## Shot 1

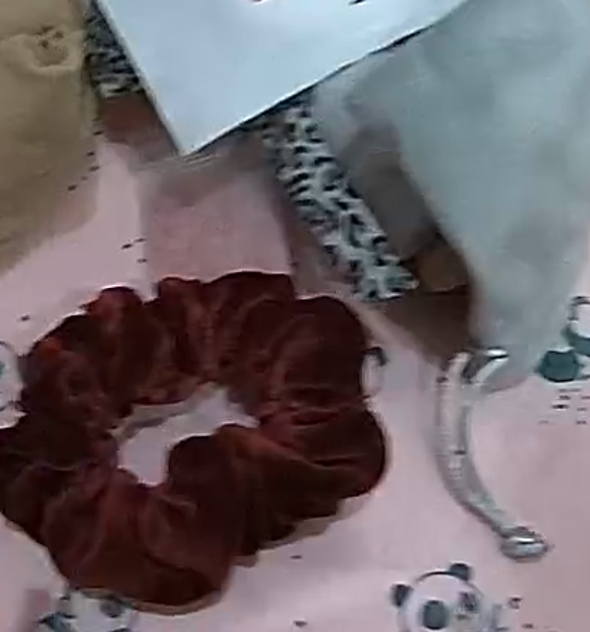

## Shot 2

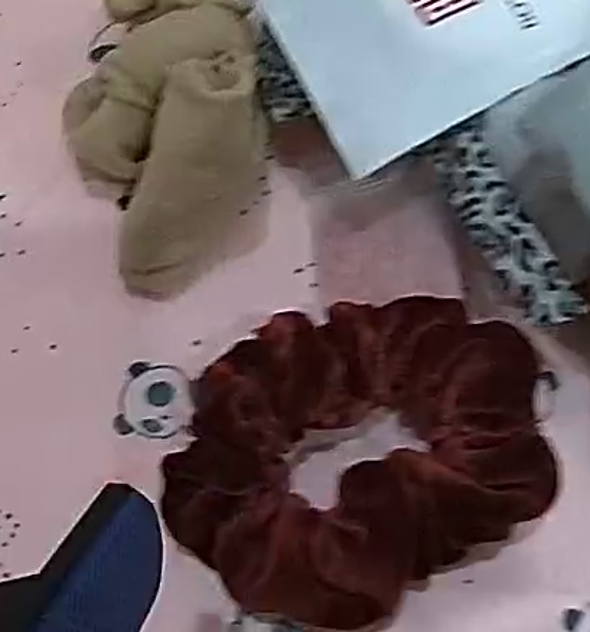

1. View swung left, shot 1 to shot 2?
Yes.
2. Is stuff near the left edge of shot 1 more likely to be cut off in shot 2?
No.
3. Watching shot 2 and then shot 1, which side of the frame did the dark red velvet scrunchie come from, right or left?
Right.
